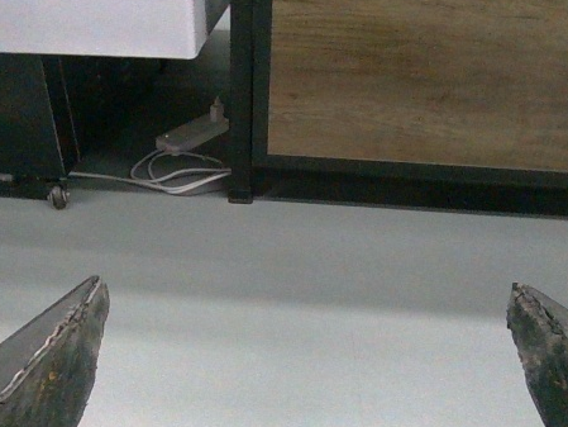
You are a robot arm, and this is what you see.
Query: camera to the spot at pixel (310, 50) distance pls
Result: 0.908 meters
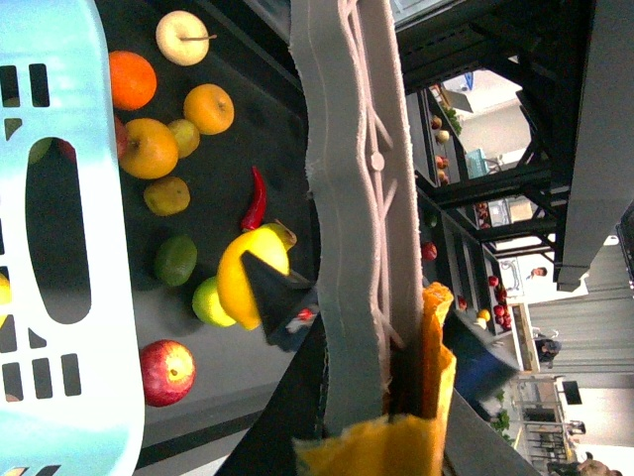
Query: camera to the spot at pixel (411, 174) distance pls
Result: 0.073 meters
